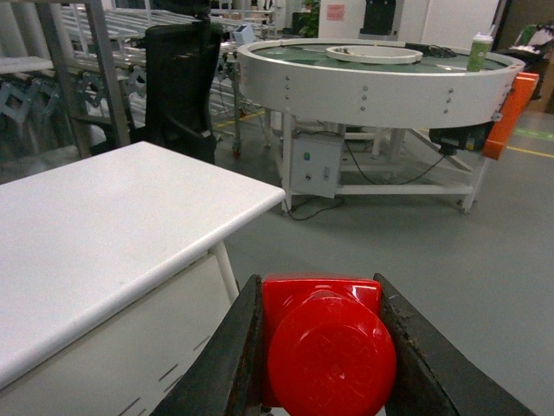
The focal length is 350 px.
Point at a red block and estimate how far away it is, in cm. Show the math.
Position in the image: (325, 342)
Edge pixels: (264, 346), (394, 346)
Apparent size = 394 - 264 = 130 px
True size ≈ 2.7 cm
Distance = focal length × true size / apparent size = 350 × 2.7 / 130 = 7.3 cm
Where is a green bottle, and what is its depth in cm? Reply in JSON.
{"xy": [480, 51], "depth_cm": 170.8}
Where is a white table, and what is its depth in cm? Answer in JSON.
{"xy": [105, 225], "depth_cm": 60.2}
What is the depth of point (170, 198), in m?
0.69
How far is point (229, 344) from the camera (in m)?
0.07
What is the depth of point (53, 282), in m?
0.47
